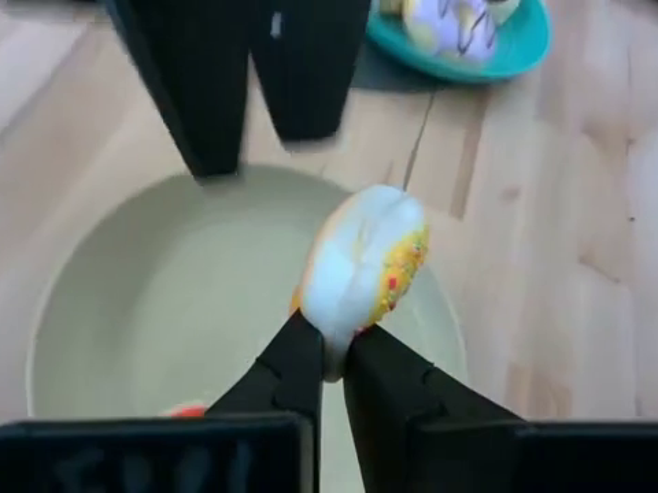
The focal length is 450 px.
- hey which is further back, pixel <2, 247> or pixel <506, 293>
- Pixel <506, 293>
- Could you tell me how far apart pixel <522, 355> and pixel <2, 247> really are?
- 290 millimetres
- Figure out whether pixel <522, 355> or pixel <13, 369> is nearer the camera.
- Pixel <13, 369>
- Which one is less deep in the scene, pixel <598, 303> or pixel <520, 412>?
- Pixel <520, 412>
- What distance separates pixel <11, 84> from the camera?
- 245 millimetres
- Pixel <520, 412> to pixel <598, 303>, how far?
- 107 millimetres
